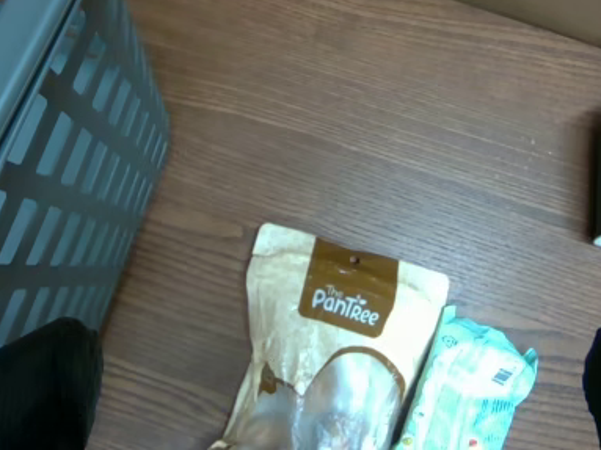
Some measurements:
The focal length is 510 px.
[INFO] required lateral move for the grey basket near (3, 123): Left.
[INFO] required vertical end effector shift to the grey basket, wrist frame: Up 1.9 centimetres.
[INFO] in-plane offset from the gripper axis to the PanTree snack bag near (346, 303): Right 0.5 centimetres, then down 17.7 centimetres.
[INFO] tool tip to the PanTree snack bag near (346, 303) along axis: 21.7 centimetres.
